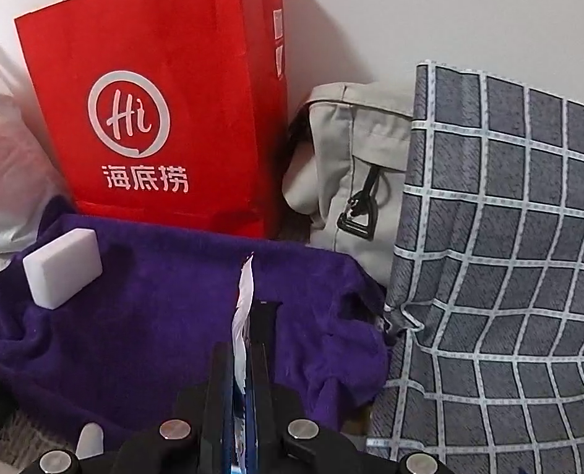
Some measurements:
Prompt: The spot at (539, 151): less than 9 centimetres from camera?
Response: nope

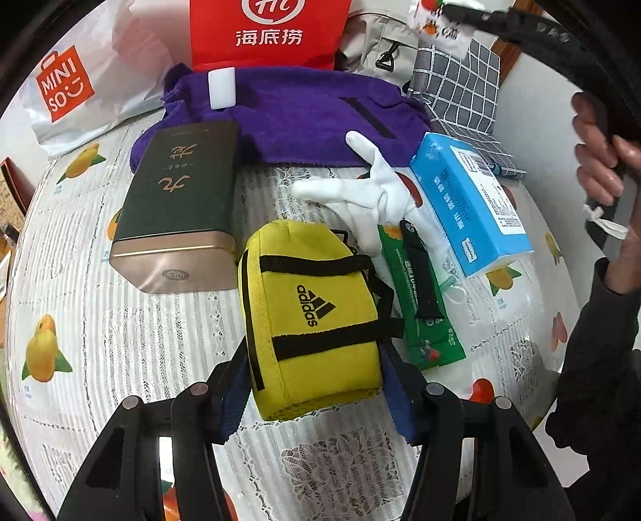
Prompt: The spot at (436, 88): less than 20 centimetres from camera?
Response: nope

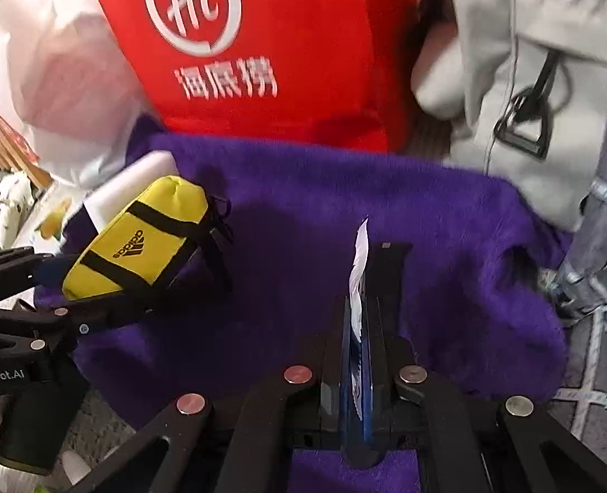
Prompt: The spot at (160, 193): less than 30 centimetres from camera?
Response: yep

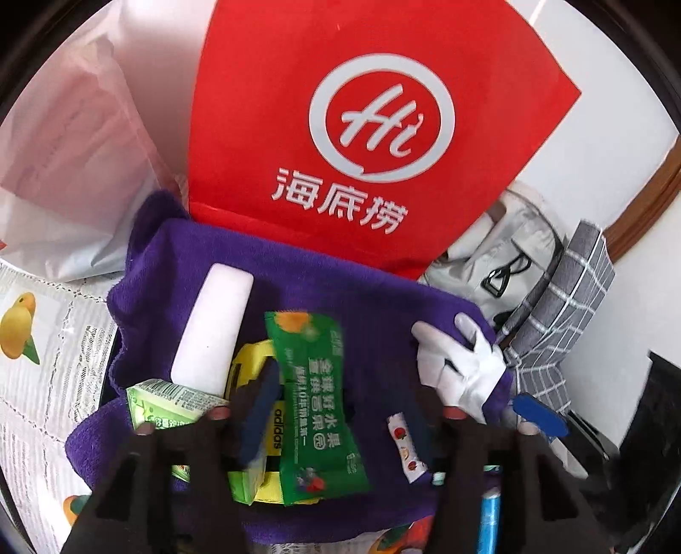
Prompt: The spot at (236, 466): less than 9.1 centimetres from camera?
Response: yep

